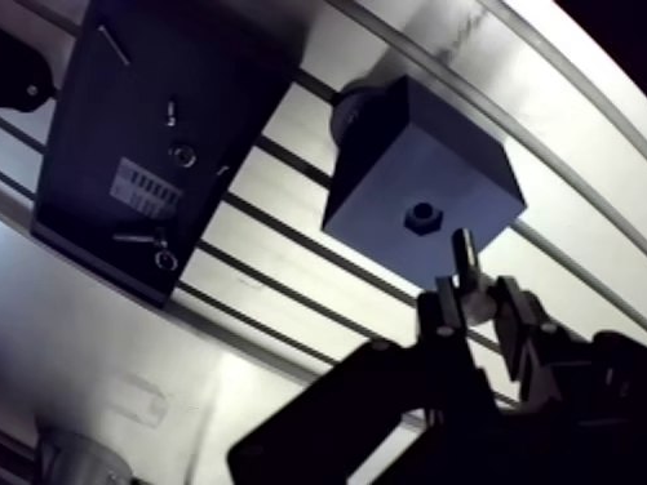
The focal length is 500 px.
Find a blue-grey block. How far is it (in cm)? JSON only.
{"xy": [419, 160], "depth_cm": 22.5}
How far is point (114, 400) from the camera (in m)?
0.47
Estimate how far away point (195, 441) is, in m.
0.51
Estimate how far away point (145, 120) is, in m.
0.28
